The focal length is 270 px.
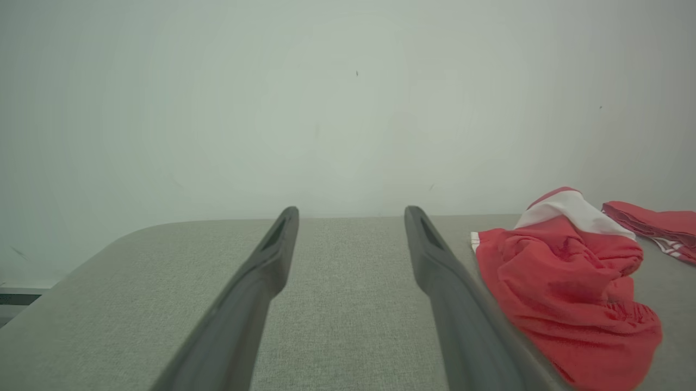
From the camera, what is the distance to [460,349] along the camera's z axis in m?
0.066

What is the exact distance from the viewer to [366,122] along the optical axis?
0.561 metres

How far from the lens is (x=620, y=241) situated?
0.744ft

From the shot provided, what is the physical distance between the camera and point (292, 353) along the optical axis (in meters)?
0.228

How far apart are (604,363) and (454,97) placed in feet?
1.659

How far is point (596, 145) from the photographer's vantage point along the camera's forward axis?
0.609m

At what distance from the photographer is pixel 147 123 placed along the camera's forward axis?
0.539 m

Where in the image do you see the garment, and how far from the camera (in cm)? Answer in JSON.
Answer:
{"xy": [566, 287], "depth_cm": 20.0}

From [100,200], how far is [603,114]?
1182 millimetres

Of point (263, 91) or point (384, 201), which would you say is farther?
point (384, 201)

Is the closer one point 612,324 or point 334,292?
point 612,324

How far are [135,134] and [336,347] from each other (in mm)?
607

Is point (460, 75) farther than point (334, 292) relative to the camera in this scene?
Yes

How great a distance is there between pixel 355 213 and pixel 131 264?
0.432m

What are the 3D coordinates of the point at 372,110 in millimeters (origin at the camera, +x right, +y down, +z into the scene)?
(56, -205, 552)

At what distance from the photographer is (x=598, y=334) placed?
0.198 metres

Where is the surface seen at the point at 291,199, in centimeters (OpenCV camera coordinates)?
(-12.6, -2.1, 61.6)

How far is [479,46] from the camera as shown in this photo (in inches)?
20.30
